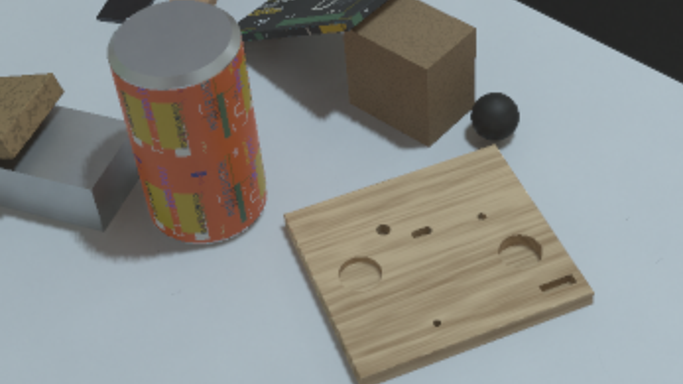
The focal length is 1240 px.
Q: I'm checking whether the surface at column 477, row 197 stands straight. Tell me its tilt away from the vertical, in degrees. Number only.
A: 90
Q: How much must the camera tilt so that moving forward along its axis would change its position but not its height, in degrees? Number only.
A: 47
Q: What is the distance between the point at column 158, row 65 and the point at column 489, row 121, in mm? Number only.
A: 199
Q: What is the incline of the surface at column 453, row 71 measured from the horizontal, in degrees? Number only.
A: 90
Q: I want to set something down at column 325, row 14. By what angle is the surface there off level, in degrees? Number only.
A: 31
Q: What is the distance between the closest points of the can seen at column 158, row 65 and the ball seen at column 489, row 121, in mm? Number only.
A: 122
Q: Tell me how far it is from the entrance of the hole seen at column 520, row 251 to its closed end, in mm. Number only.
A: 9
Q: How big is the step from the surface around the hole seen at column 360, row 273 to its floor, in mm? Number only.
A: 5
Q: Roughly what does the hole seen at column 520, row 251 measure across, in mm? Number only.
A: 23
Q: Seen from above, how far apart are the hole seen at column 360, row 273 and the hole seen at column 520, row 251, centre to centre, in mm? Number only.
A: 84
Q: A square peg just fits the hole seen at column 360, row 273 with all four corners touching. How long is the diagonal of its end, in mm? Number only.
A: 23
